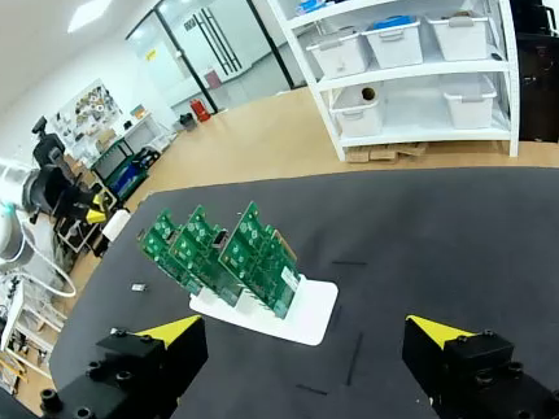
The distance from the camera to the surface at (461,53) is 95.0cm.
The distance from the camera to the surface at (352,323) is 26.8cm.
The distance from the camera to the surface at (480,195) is 29.6cm.
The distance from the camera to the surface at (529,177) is 26.7cm.
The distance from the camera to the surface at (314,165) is 191.7cm.
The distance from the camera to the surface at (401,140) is 145.2cm.
